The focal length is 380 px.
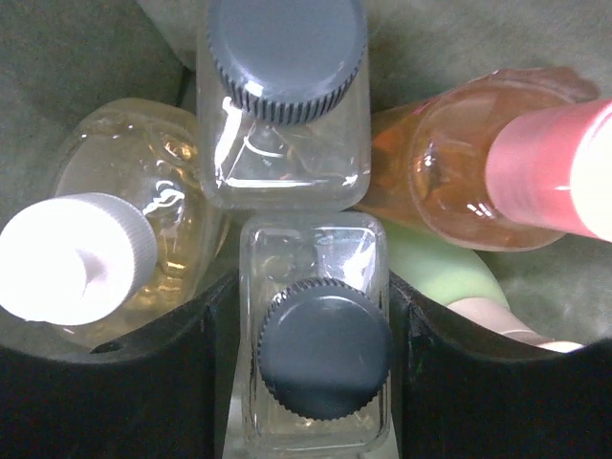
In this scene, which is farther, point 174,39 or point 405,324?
point 174,39

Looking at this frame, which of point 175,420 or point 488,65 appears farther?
point 488,65

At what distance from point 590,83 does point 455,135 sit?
42mm

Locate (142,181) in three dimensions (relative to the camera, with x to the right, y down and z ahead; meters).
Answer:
(-0.051, -0.016, 0.112)

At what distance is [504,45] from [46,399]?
0.138 metres

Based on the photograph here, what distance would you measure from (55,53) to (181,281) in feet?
0.295

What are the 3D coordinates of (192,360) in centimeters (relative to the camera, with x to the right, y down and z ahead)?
(-2.7, 2.8, 8.4)

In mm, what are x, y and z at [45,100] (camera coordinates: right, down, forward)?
(-93, -46, 129)

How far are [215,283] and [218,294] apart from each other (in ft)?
0.037

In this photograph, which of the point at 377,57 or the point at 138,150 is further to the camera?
the point at 377,57

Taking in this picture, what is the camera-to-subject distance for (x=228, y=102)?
9.7 centimetres

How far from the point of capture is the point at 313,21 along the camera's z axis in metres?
0.084

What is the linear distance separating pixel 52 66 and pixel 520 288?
0.205m

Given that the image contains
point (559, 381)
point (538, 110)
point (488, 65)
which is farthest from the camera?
point (488, 65)

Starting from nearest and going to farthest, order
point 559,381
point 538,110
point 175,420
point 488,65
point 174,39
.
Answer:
1. point 559,381
2. point 175,420
3. point 538,110
4. point 488,65
5. point 174,39

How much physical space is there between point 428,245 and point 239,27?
11.5cm

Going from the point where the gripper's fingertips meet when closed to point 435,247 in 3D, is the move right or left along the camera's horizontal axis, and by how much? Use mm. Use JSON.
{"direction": "right", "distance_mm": 54}

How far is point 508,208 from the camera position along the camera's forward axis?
0.097 m

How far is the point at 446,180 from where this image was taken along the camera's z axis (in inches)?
4.31

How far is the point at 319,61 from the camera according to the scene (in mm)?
84

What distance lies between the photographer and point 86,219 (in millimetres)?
83

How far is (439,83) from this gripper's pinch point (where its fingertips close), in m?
0.094

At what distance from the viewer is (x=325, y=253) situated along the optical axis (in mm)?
110

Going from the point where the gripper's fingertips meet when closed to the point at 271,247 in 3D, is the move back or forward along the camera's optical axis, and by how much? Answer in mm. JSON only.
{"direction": "back", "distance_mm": 40}

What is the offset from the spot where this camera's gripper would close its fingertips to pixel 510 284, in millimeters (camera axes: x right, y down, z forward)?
(94, 8, 25)

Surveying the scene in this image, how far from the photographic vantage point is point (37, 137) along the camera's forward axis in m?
0.130

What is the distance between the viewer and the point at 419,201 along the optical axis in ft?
0.375
